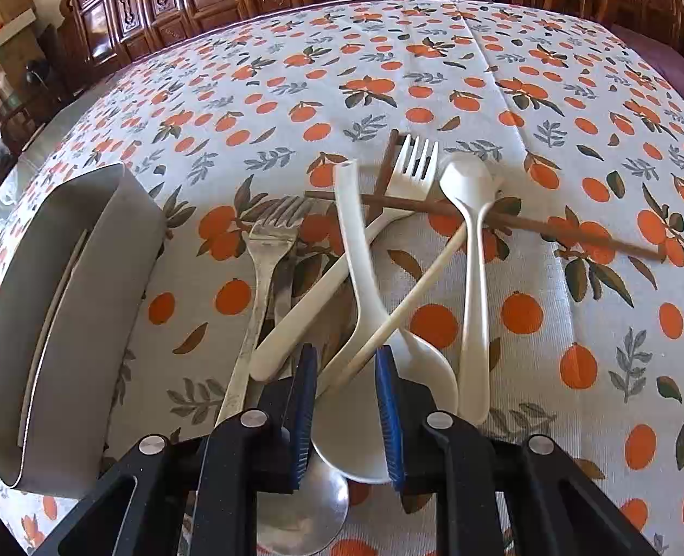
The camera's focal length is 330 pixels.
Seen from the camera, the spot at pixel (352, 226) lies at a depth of 14.6 centimetres.
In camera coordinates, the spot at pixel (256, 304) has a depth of 15.8 centimetres.
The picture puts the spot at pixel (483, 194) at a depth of 15.0 centimetres.
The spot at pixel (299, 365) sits 10.5 centimetres from the camera.
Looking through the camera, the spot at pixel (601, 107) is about 20.0 centimetres away.
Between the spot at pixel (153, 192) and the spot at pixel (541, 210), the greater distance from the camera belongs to the spot at pixel (153, 192).
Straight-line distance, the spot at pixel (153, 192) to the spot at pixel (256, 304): 15.8 centimetres.
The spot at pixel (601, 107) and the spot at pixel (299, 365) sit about 31.7 centimetres from each other.
